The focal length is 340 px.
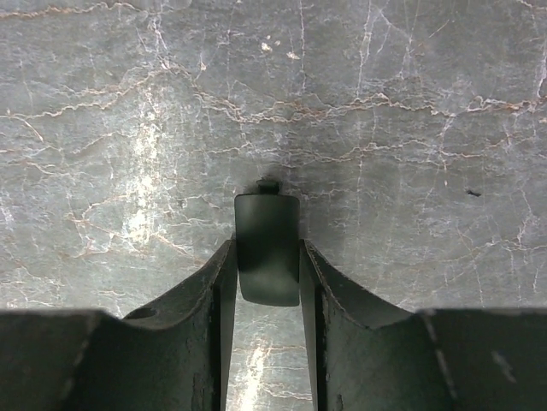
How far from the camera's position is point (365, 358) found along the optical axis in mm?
52

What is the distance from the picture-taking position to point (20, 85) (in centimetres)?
13.1

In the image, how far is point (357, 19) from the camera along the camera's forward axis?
12.3 cm

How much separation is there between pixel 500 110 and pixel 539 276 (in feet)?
0.273

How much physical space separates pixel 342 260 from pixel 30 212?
14.3 centimetres

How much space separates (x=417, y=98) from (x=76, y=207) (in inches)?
5.98

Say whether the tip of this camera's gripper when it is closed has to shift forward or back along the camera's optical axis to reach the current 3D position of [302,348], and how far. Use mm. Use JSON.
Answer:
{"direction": "forward", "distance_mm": 21}

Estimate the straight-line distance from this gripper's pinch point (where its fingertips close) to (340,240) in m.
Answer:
0.033

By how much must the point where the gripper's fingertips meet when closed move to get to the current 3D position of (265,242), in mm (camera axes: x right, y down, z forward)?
(-1, -3, -7)

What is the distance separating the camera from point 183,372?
0.200 ft

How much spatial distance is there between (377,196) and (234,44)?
0.277 feet

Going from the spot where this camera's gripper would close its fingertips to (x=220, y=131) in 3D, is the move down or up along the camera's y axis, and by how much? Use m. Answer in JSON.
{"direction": "up", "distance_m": 0.049}

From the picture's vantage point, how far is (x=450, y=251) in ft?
0.501

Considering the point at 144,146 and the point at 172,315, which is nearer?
the point at 172,315

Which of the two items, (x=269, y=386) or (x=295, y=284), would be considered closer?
(x=295, y=284)

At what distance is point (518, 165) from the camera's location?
140mm

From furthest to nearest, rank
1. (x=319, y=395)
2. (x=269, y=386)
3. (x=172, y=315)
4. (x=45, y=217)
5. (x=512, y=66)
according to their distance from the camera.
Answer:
(x=269, y=386) > (x=45, y=217) > (x=512, y=66) > (x=319, y=395) > (x=172, y=315)

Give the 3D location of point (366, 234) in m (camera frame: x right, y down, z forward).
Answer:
(0.042, 0.013, 0.150)

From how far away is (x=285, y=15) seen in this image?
0.402 ft

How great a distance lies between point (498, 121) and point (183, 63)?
128 millimetres

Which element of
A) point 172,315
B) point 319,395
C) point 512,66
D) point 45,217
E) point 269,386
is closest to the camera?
point 172,315

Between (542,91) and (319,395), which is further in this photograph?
(542,91)

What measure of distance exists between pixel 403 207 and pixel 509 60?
0.068 m

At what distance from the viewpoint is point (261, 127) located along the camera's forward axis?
136mm

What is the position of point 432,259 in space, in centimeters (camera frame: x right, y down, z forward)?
(7.5, 2.5, 15.4)

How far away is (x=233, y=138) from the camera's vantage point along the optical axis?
137mm

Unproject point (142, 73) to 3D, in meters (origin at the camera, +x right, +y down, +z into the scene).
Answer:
(-0.051, -0.052, 0.129)
